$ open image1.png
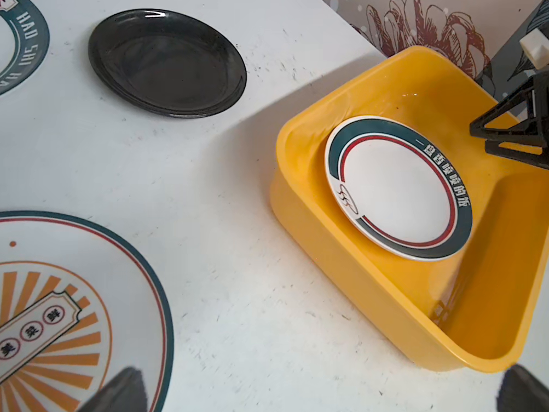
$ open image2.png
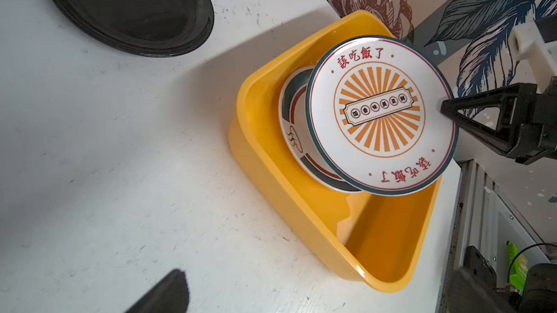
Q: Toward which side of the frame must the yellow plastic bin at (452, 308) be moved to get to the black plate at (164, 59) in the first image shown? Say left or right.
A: Left
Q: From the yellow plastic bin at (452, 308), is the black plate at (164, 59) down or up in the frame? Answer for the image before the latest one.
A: Up
